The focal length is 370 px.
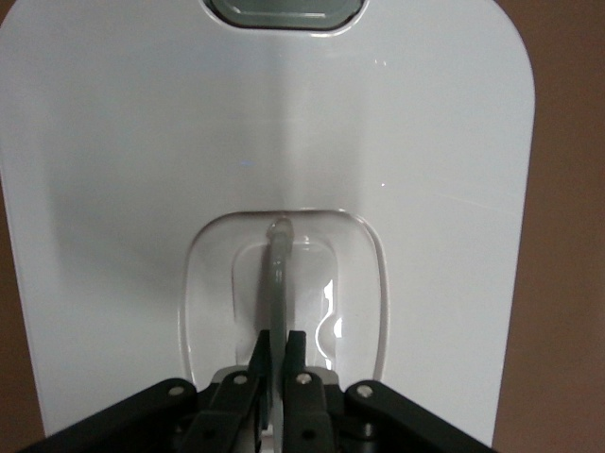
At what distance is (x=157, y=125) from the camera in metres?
0.172

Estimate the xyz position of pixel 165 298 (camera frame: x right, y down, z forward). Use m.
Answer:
(-0.074, 0.036, 0.193)

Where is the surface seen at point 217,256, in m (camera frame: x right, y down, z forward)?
(-0.045, 0.013, 0.191)

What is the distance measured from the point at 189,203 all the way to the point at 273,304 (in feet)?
0.217

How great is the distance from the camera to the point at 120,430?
0.094 meters

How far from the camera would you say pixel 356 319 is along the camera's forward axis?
20.7 cm

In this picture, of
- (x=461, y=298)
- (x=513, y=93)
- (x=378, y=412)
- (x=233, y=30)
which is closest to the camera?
(x=378, y=412)

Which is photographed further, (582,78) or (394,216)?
(582,78)

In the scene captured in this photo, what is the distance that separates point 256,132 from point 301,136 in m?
0.022

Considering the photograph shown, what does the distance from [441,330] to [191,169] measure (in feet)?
0.547

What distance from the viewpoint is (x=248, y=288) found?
0.193 meters

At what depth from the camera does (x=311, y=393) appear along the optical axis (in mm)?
111

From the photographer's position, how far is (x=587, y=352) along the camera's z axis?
1.269 feet

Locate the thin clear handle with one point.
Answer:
(277, 273)

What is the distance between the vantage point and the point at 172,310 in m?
0.195

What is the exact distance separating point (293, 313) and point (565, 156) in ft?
1.009

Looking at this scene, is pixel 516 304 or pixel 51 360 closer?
pixel 51 360

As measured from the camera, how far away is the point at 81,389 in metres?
0.201
